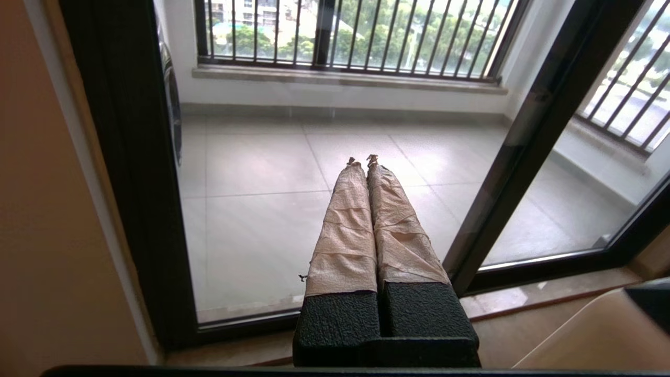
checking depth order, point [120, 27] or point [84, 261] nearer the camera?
point [120, 27]
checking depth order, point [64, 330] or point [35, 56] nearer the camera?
point [35, 56]
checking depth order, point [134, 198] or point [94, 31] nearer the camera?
point [94, 31]
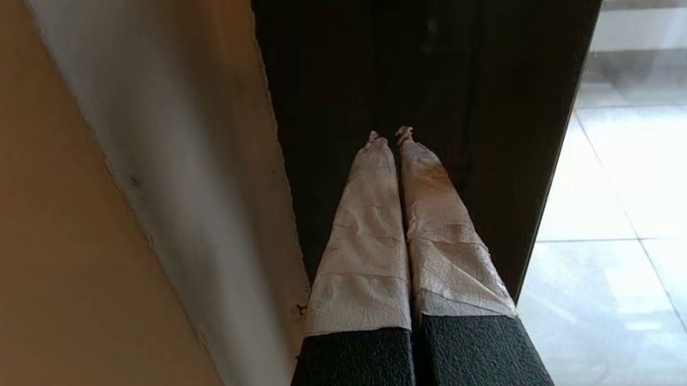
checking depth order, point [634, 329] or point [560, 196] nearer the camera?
point [634, 329]
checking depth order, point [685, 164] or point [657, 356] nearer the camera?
point [657, 356]
